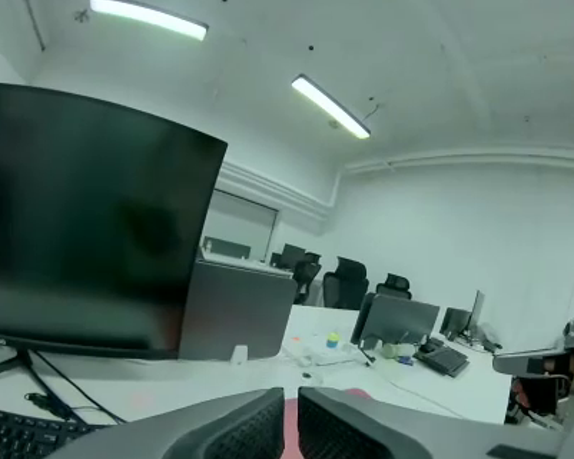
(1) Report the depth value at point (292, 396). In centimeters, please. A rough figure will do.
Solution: 40
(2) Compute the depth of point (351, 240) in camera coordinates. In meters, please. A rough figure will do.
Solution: 3.76
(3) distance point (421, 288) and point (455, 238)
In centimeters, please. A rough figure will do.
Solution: 79
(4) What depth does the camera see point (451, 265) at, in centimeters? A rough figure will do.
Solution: 230
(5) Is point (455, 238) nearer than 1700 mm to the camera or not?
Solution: nope
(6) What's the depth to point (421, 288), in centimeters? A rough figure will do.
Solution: 251
